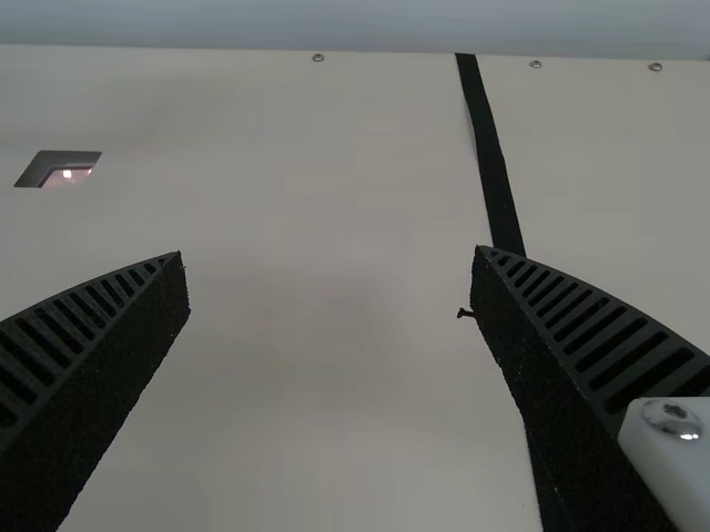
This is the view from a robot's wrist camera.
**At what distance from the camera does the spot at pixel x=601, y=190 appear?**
Its depth is about 384 mm.

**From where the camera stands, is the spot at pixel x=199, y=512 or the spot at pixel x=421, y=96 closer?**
Should be the spot at pixel x=199, y=512.

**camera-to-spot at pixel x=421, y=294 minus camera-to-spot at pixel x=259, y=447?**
The spot at pixel x=421, y=294 is farther by 63 mm.

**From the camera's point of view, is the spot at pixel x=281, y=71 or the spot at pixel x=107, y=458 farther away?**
The spot at pixel x=281, y=71 is the more distant one.

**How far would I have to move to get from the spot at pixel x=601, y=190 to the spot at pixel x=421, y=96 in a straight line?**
I'd say 204 mm.

